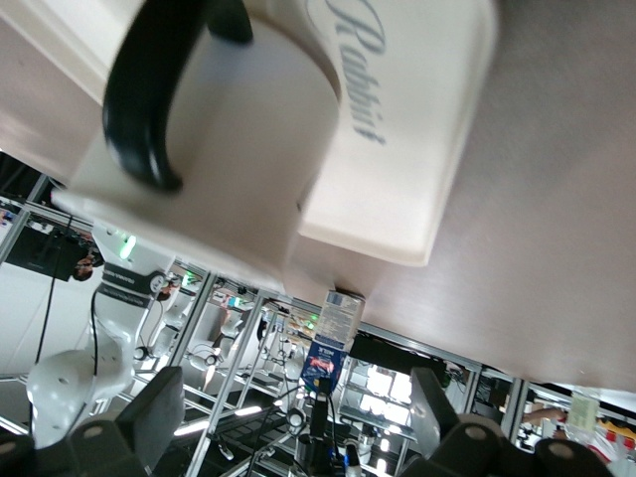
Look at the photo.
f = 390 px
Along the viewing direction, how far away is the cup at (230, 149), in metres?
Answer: 0.129 metres
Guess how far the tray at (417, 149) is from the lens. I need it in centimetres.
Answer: 19.0 centimetres
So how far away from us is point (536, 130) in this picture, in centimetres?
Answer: 15.1 centimetres
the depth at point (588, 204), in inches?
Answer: 7.3 inches
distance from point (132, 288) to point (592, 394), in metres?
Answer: 1.191 metres
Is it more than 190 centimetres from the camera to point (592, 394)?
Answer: nope
